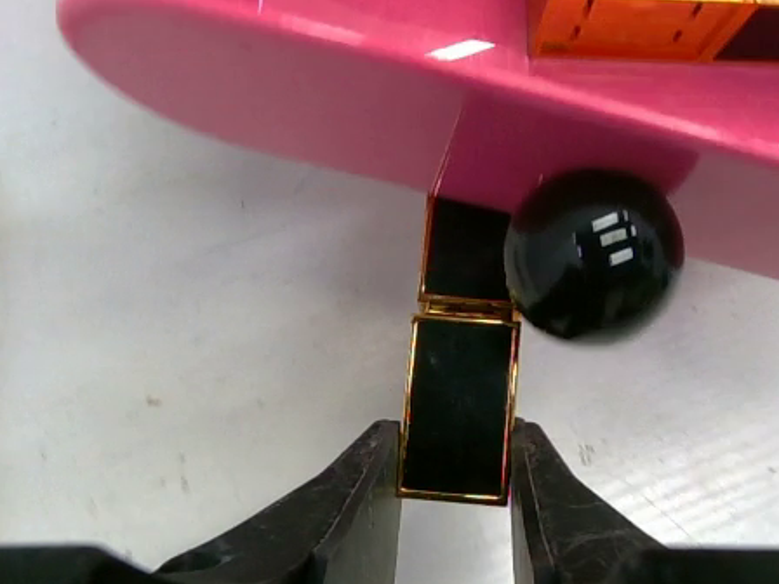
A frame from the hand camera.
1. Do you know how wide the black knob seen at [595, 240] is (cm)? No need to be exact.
3 centimeters
